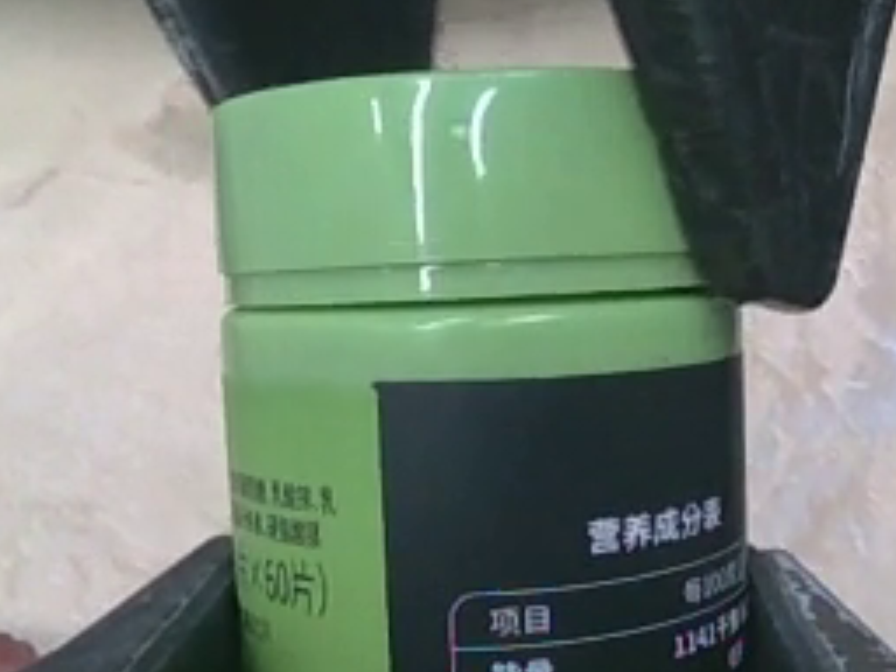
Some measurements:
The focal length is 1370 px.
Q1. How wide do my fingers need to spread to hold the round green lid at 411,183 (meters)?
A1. 0.017m

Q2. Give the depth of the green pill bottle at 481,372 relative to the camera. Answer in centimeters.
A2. 10.7cm

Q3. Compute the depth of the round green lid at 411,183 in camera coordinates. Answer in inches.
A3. 4.2in

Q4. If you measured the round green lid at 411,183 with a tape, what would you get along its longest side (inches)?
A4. 1.5in

